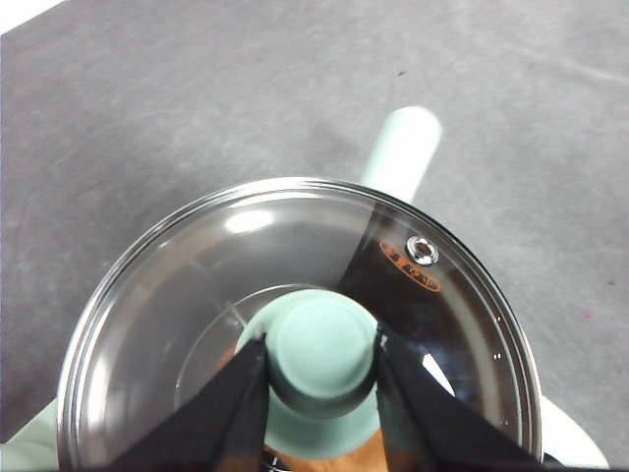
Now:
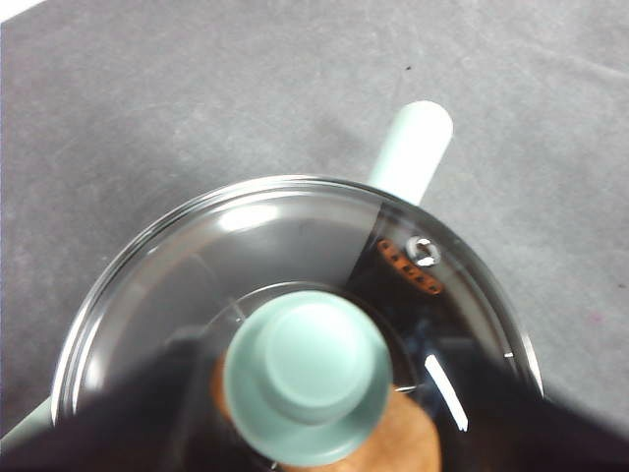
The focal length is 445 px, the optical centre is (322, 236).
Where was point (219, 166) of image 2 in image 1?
[217, 172]
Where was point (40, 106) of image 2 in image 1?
[41, 116]
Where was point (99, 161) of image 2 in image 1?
[100, 169]
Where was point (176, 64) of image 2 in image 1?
[173, 73]
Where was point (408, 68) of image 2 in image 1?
[400, 73]
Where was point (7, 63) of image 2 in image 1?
[8, 74]
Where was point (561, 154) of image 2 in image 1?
[551, 156]
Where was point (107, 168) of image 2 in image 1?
[107, 175]
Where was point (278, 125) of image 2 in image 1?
[274, 131]
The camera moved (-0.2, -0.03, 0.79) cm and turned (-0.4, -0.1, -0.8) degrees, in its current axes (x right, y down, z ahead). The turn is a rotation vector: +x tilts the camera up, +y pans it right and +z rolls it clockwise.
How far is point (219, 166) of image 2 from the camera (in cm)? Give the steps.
In image 1: (217, 172)
Lens distortion: small
With the camera's turn undone = (217, 172) rotated by (0.4, 0.1, 0.8) degrees = (219, 167)
Shift in y = 167 - 166 = 1 px, too small to triangulate
Depth ≈ 34.6 cm
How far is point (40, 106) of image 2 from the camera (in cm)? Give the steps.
In image 1: (41, 116)
Lens distortion: small
With the camera's turn undone = (41, 116) rotated by (0.4, 0.1, 0.8) degrees = (43, 109)
Shift in x = 43 - 40 = 3 px, too small to triangulate
Depth ≈ 35.5 cm
